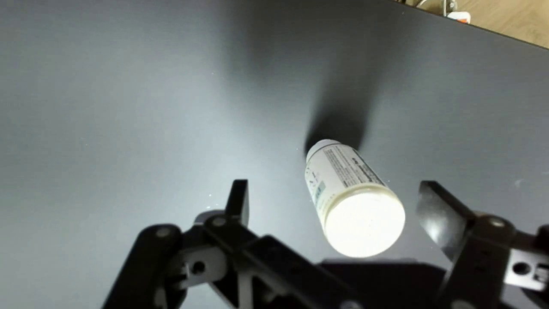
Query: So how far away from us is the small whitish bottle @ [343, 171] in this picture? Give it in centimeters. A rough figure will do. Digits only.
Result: 21
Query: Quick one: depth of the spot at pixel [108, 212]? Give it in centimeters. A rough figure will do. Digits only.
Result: 30
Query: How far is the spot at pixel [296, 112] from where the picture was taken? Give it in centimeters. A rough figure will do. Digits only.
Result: 28
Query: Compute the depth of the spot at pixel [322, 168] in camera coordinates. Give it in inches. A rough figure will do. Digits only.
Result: 9
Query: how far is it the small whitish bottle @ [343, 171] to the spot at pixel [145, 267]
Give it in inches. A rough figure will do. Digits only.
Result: 6
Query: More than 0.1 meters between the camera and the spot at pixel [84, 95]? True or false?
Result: True.
